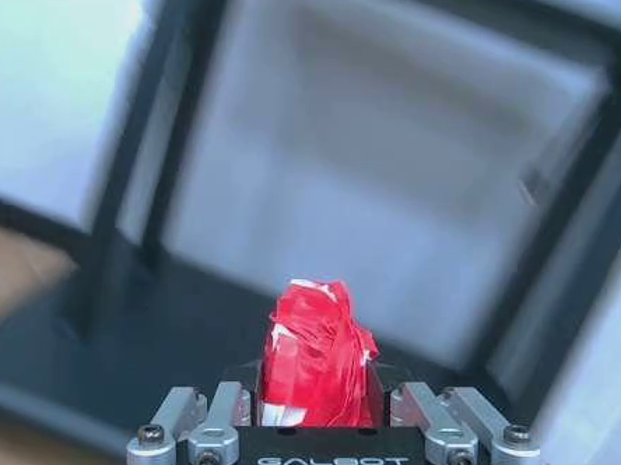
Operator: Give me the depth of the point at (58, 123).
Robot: 860 millimetres.
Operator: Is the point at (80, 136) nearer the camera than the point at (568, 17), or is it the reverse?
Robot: It's the point at (568, 17).
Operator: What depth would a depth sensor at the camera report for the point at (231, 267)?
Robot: Close to 903 millimetres.
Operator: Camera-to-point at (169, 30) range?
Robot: 546 millimetres, roughly.
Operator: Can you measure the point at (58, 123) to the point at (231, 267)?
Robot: Best guess: 362 millimetres.
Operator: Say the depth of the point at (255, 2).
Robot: That's 786 millimetres.
